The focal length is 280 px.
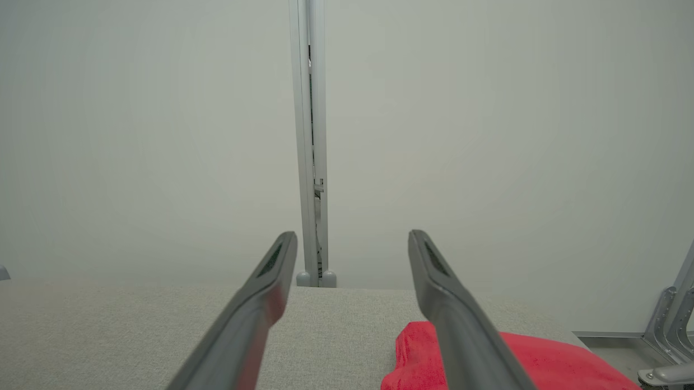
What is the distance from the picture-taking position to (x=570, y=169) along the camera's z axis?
2.126 ft

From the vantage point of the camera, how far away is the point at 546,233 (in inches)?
27.04

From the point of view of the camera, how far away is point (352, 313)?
393mm

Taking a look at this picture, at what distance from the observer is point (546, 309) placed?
73.6cm

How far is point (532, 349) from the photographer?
9.73 inches

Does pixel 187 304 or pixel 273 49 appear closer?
pixel 187 304

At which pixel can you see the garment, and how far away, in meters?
(550,366), 0.227 meters

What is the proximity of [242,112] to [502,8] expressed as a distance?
0.613 metres

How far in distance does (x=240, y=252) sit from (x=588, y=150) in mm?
906

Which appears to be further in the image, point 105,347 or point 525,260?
point 525,260

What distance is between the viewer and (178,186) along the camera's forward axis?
0.714 meters

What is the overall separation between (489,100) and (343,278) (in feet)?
1.889

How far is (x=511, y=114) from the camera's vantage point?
0.633 meters

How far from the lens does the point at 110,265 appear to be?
76.9 centimetres

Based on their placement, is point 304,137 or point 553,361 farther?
point 304,137

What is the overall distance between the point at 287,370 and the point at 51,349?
0.985ft

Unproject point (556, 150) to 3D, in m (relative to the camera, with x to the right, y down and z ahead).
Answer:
(0.490, -0.105, 0.642)

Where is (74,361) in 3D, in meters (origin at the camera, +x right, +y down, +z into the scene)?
(-0.315, 0.191, 0.290)
